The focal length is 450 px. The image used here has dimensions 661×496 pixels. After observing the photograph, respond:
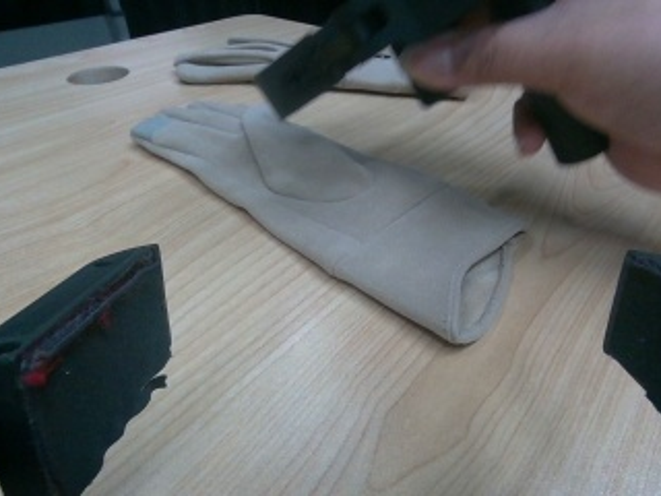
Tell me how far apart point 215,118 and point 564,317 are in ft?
0.72

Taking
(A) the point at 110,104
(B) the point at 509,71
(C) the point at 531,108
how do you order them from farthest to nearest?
(A) the point at 110,104 > (C) the point at 531,108 > (B) the point at 509,71

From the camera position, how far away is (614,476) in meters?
0.12

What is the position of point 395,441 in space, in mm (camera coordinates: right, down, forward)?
(20, 58, 134)

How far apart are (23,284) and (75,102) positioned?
0.699ft

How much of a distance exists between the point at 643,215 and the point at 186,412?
0.23 metres

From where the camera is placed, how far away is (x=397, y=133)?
11.73 inches

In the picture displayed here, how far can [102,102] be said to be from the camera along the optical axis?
34.7 centimetres

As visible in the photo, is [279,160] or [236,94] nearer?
[279,160]

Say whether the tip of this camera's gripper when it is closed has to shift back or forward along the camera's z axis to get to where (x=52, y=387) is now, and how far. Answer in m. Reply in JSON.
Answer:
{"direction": "back", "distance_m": 0.054}

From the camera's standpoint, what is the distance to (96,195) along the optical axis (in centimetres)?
24.3

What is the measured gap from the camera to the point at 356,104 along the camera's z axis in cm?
33.7

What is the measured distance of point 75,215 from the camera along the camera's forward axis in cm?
22.7

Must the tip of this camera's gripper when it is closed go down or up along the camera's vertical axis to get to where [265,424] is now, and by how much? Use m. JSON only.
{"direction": "down", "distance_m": 0.047}

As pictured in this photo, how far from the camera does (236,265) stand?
0.20 m

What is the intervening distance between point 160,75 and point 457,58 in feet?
1.02

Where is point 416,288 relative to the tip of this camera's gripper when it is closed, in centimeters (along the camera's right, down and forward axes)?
(2.2, 0.9, 7.0)

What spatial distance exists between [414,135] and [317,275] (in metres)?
0.15

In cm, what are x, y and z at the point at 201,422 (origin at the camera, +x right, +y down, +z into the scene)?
(-4.0, 5.4, 13.9)

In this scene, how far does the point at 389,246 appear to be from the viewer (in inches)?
8.03

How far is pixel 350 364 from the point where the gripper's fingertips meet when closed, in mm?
54

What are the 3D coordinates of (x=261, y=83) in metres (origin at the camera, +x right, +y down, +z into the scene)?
(-0.032, -0.075, 0.206)

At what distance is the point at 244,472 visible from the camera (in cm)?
12.7

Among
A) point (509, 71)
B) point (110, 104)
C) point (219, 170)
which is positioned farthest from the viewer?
point (110, 104)

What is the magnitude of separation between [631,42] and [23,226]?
26.5 cm

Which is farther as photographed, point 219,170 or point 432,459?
point 219,170

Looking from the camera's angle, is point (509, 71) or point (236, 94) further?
point (236, 94)
